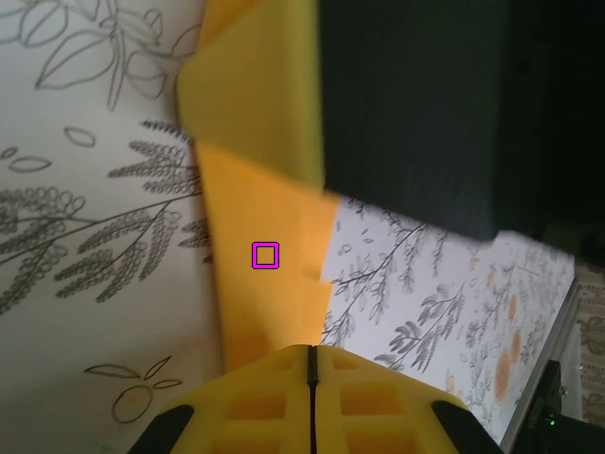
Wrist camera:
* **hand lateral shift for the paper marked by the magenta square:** 0.013 metres left
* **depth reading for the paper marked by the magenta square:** 0.103 metres
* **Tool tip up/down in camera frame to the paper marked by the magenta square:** Up
